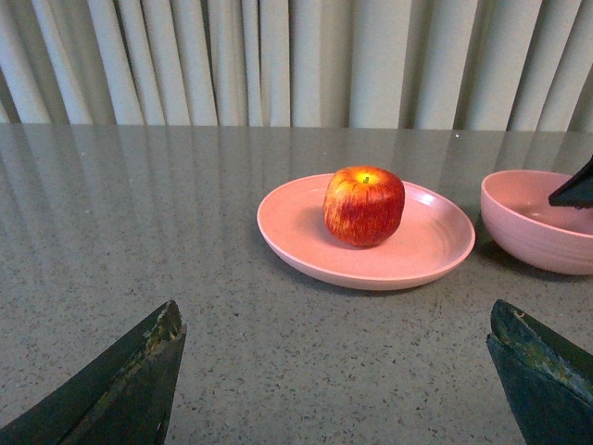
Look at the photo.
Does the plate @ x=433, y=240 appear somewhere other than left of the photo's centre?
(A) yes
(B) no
A
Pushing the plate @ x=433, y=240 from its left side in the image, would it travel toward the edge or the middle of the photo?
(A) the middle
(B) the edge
B
